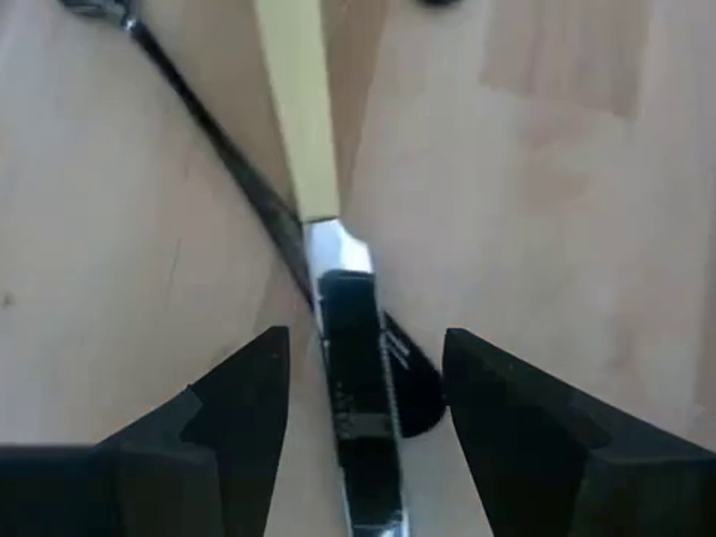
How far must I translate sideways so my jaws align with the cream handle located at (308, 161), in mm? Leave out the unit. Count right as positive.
-15

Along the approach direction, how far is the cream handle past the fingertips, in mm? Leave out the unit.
31

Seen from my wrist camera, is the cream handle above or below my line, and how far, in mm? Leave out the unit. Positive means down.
-37

